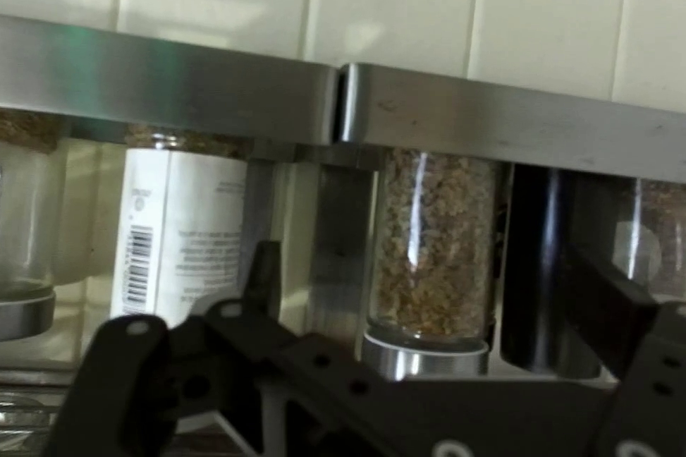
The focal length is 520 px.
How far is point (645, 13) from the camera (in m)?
0.274
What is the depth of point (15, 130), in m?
0.175
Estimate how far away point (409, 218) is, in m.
0.171
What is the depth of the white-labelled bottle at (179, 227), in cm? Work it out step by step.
Physical size ≈ 3.9 cm
Edge pixels: (118, 223), (241, 233)
Size in pixels = sqrt((241 - 118)^2 + (233 - 223)^2) = 123 px
Depth = focal length * physical size / size in pixels = 520 * 3.9 / 123 = 16.5 cm
